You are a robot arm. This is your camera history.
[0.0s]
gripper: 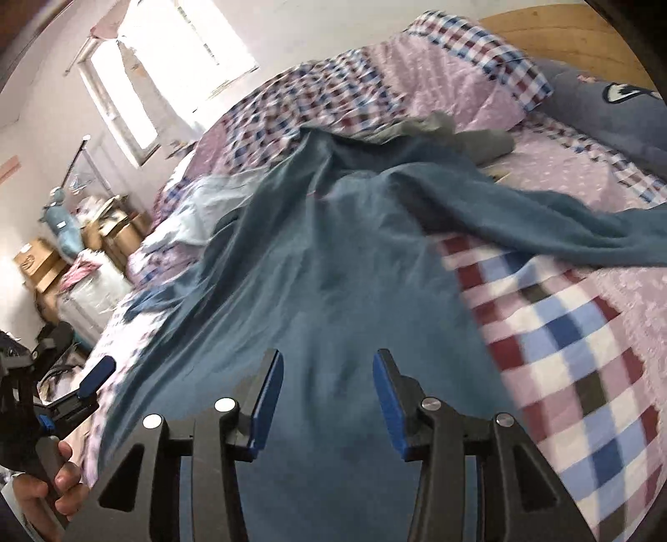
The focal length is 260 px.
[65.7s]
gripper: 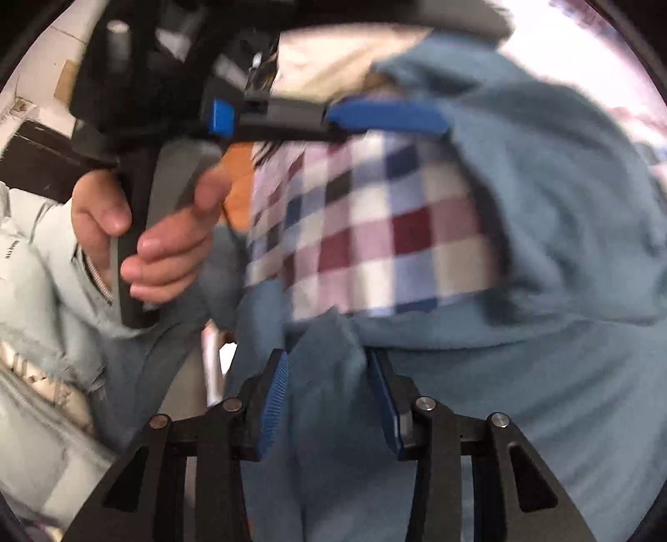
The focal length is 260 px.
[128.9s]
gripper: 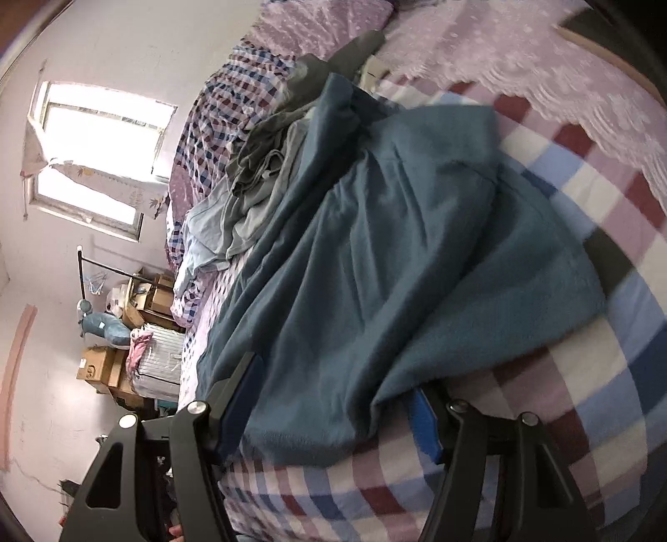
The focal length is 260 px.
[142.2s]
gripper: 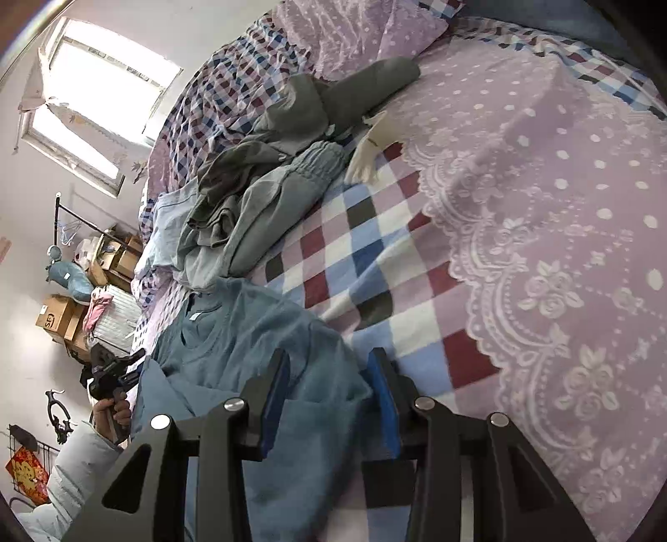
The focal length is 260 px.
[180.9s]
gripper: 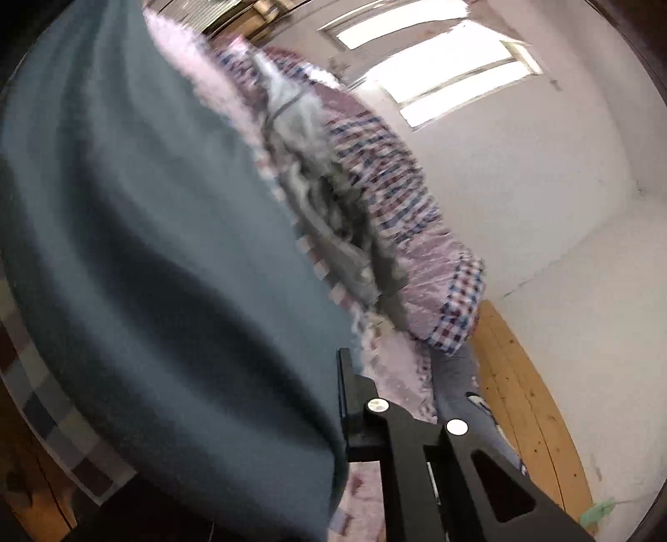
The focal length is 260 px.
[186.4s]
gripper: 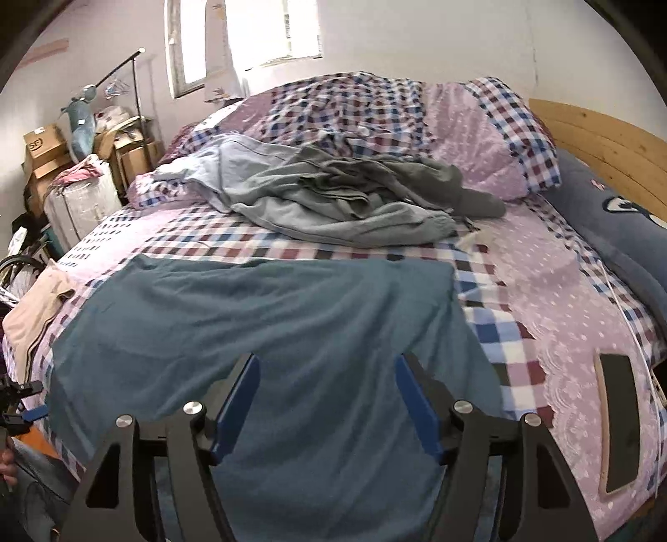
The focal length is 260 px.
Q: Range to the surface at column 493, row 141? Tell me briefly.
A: 481 millimetres from the camera.
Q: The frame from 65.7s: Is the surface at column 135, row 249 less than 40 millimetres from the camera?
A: no
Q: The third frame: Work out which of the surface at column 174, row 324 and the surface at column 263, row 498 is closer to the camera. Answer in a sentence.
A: The surface at column 263, row 498 is the nearer one.
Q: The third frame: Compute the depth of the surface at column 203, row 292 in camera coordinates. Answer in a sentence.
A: The surface at column 203, row 292 sits about 792 millimetres away.
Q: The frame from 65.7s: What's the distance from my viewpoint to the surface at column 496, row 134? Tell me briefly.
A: Maybe 90 millimetres.
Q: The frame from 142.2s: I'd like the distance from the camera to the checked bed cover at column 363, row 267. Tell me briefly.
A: Somewhere near 169 millimetres.
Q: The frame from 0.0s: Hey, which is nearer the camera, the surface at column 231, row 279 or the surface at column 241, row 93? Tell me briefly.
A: Should be the surface at column 231, row 279.
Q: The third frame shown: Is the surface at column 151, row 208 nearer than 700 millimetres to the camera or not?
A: no
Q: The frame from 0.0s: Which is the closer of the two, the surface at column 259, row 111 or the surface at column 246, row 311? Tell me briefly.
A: the surface at column 246, row 311
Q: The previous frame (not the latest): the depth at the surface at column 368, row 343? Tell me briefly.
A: 434 millimetres or so.
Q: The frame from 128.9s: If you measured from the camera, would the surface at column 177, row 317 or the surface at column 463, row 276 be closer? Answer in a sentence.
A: I'd say the surface at column 463, row 276.
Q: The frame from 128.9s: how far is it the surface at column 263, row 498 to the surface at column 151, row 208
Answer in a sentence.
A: I get 1416 millimetres.
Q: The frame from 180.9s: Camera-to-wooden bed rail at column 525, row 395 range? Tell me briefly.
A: Maybe 723 millimetres.
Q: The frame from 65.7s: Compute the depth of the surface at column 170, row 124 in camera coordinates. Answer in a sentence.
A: I'd estimate 84 millimetres.
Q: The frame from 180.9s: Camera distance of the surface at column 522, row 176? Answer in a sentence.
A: It's roughly 1099 millimetres from the lens.
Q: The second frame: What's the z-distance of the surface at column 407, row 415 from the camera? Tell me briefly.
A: 70 millimetres or so.
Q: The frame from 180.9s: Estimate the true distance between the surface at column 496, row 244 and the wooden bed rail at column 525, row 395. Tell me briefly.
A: Somewhere around 936 millimetres.
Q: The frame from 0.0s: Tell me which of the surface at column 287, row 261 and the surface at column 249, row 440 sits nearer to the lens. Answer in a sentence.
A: That's the surface at column 249, row 440.
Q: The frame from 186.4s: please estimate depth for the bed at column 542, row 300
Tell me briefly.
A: Somewhere near 250 millimetres.
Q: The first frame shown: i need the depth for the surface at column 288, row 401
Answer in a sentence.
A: The camera is 166 millimetres from the surface at column 288, row 401.
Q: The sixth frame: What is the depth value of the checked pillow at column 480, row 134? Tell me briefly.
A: Close to 517 millimetres.
